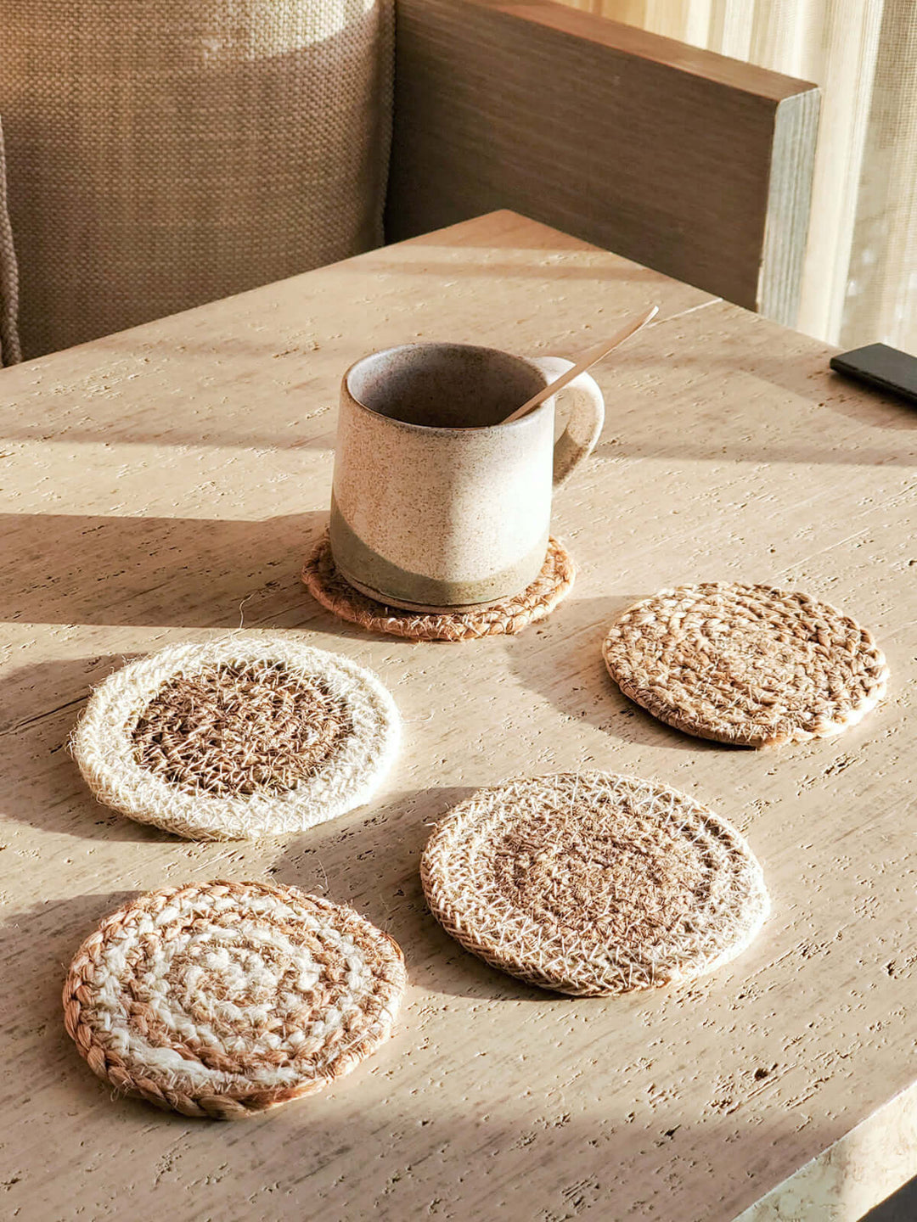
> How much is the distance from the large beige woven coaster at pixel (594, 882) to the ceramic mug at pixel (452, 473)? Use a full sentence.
Measured in 3D, the distance from the large beige woven coaster at pixel (594, 882) to the ceramic mug at pixel (452, 473) is 17.2 cm.
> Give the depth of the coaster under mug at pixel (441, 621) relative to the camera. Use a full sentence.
Along the camera's viewing axis, the coaster under mug at pixel (441, 621) is 84.1 cm out.
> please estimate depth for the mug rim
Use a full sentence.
From the lens, the mug rim is about 83.2 cm away.
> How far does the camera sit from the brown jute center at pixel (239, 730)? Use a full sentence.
From where the picture was taken, the brown jute center at pixel (239, 730) is about 77.6 cm away.
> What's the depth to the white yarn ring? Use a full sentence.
The estimated depth of the white yarn ring from the camera is 77.2 cm.
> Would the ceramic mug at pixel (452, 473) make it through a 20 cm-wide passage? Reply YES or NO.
YES
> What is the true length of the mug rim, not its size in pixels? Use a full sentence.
The actual length of the mug rim is close to 7.9 cm.
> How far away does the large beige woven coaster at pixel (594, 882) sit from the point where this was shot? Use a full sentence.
In this image, the depth of the large beige woven coaster at pixel (594, 882) is roughly 71.7 cm.
